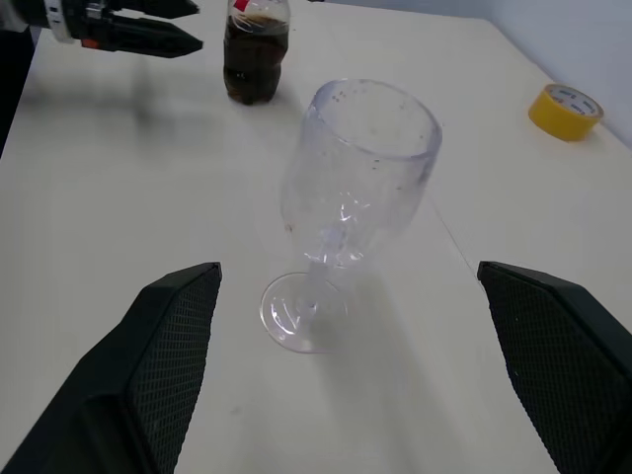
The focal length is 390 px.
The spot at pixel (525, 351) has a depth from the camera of 3.2 in.
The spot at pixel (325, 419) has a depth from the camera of 10.0 in.
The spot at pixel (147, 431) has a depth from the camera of 2.4 in.
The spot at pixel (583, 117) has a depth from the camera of 20.6 in.
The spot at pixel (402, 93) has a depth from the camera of 7.3 in.
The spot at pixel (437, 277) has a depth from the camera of 13.7 in.
